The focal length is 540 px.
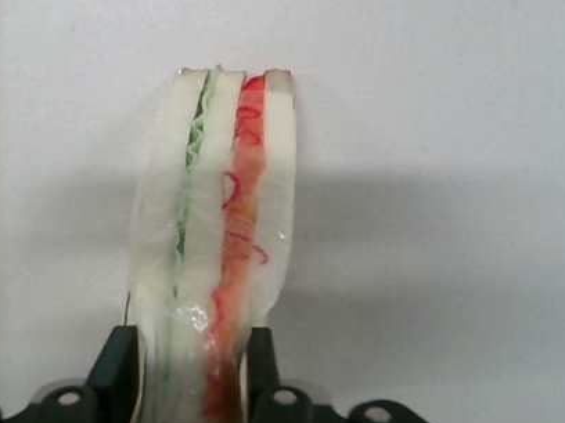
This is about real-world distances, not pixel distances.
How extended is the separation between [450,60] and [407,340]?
12.7cm

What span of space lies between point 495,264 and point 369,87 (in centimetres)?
10.1

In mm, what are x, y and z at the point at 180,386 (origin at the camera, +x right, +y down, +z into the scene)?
(-27, 46, 141)

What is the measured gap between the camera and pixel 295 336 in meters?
0.25

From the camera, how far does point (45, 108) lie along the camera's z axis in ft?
0.69

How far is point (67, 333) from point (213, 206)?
0.384ft

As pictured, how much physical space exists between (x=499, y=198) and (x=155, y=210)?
162mm

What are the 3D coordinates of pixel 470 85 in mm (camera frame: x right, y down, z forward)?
(80, -55, 236)

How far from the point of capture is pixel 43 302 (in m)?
0.23

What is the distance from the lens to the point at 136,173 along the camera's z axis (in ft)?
0.73

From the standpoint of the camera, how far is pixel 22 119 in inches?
8.23

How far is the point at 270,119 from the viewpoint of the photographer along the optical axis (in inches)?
6.82

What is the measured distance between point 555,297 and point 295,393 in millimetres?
190

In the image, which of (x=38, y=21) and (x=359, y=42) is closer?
(x=38, y=21)

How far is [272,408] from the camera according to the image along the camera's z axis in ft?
0.38

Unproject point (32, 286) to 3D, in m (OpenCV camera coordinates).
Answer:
(-0.108, 0.033, 0.224)

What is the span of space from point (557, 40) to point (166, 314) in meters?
0.20

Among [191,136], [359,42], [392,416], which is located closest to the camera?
[392,416]

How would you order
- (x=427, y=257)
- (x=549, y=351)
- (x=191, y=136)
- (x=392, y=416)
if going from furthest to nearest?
1. (x=549, y=351)
2. (x=427, y=257)
3. (x=191, y=136)
4. (x=392, y=416)

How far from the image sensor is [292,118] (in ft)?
0.59

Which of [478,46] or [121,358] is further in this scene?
[478,46]

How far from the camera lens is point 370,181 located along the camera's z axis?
9.37 inches
